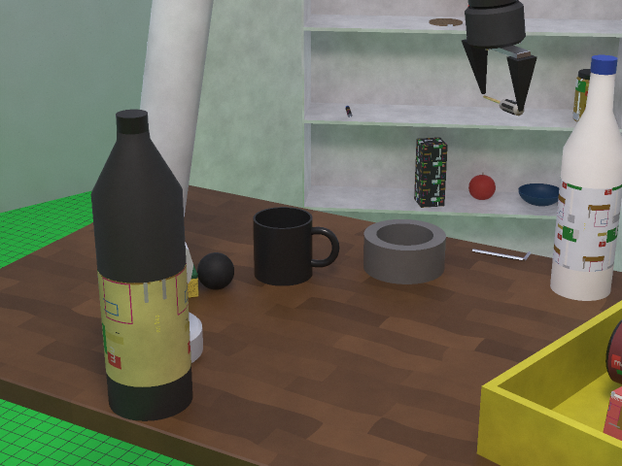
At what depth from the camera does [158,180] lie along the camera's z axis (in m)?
1.003

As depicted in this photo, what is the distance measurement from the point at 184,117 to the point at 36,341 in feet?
1.129

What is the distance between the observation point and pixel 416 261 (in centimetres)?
136.9

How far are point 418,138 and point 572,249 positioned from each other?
1874 mm

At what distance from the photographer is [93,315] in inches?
51.17

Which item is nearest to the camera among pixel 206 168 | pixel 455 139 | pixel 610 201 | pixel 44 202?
pixel 610 201

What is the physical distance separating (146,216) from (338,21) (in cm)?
205.3

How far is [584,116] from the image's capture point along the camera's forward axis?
50.27 inches

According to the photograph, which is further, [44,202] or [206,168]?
[44,202]

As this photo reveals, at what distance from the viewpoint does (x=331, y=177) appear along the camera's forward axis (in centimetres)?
324.0

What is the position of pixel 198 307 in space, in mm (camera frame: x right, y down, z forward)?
(-139, 92, 1319)

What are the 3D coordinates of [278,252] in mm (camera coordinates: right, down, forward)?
(-42, 25, 1358)

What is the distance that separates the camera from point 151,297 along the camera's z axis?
102.8cm

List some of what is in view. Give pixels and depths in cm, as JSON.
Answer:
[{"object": "ball", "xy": [216, 271], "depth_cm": 133.8}]

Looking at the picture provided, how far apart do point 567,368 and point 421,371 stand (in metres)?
0.163

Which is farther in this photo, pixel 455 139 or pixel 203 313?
pixel 455 139

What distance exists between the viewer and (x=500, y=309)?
1313 millimetres

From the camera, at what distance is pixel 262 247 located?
1365 millimetres
